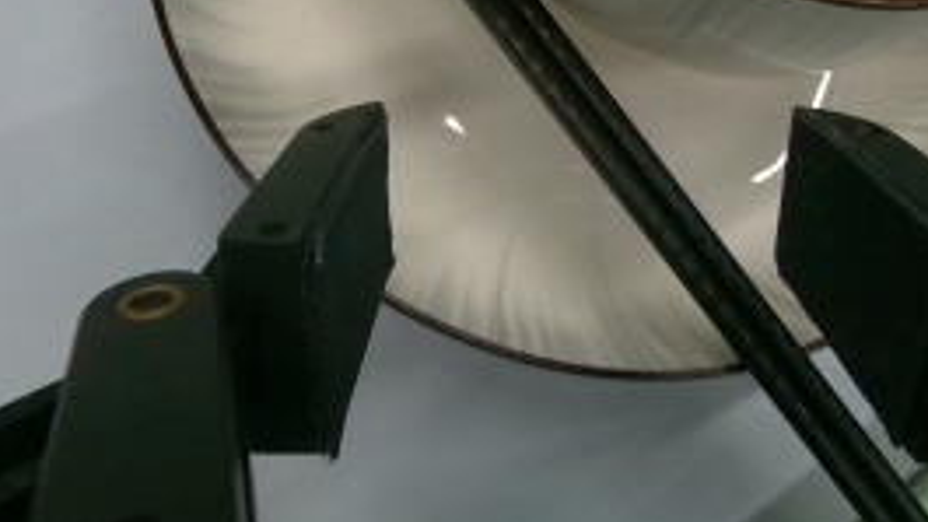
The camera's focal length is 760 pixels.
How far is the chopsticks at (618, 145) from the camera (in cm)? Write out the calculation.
True size ≈ 1.0 cm
Endpoints: (592, 165), (640, 129)
Size in the image = √((640 − 592)² + (165 − 129)²) = 60 px
Distance from the camera = focal length × true size / size in the image = 760 × 1.0 / 60 = 12.7 cm
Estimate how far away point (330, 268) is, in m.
0.076
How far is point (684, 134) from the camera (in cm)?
17.0
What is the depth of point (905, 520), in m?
0.122
